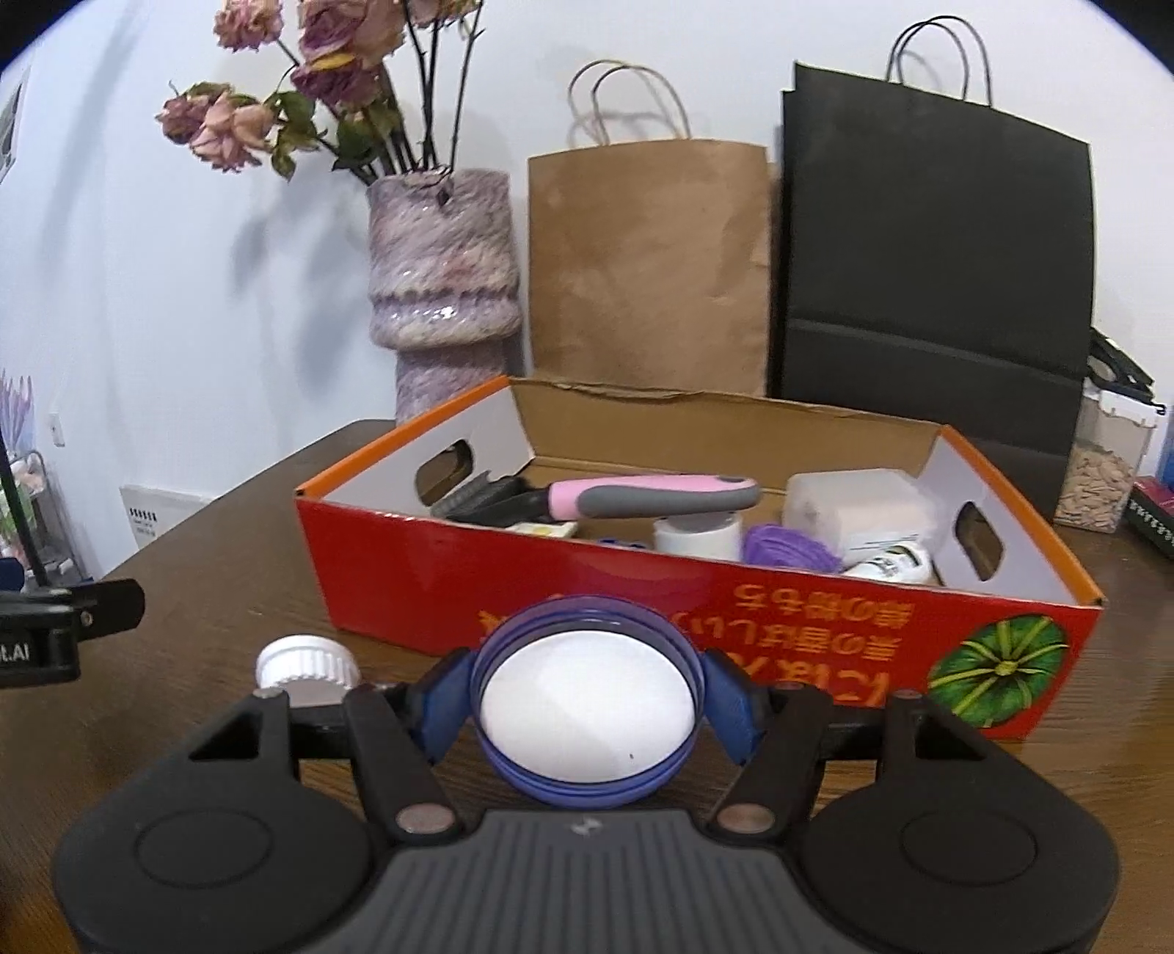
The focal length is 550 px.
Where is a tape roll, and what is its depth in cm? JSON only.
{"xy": [697, 533], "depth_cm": 26.4}
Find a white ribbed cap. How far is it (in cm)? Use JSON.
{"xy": [307, 667], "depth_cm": 17.1}
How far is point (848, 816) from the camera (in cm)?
5.3
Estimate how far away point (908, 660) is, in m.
0.163
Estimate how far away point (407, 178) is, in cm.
34.1
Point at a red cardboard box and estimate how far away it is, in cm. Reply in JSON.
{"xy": [660, 587], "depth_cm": 17.6}
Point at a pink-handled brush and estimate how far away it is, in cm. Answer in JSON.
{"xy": [653, 496], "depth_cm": 28.2}
